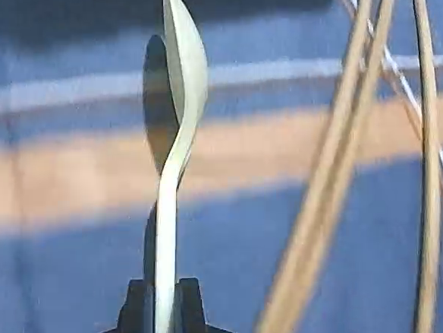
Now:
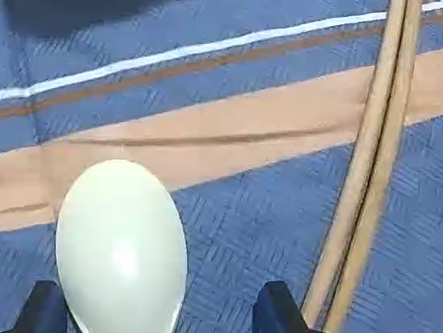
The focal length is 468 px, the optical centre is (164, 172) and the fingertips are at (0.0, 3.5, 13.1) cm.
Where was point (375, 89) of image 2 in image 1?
[329, 131]
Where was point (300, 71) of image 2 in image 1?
[261, 108]
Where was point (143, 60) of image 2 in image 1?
[117, 82]
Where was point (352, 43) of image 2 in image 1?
[308, 88]
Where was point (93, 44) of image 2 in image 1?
[70, 63]
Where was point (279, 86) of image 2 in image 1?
[241, 120]
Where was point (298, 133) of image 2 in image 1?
[256, 165]
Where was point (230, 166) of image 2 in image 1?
[191, 190]
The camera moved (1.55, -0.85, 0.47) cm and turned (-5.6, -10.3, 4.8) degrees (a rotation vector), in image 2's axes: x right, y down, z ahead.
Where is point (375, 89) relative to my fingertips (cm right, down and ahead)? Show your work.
Same point in image 1: (329, 131)
Lens distortion: too large to triangulate
Depth ≈ 14.8 cm
Right of the camera ≈ 7.3 cm
Down from the camera ≈ -2.9 cm
Offset = (right, down, depth) − fingertips = (7.3, -2.9, 14.8) − (0.0, 3.5, 13.1) = (7.3, -6.4, 1.7) cm
If I closed now, would that point be between the fingertips? no
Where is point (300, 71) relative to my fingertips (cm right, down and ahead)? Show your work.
Same point in image 1: (261, 108)
Lens distortion: too large to triangulate
Depth ≈ 15.1 cm
Right of the camera ≈ 4.6 cm
Down from the camera ≈ -3.4 cm
Offset = (right, down, depth) − fingertips = (4.6, -3.4, 15.1) − (0.0, 3.5, 13.1) = (4.6, -6.9, 2.0) cm
If I closed now, would that point be between the fingertips? no
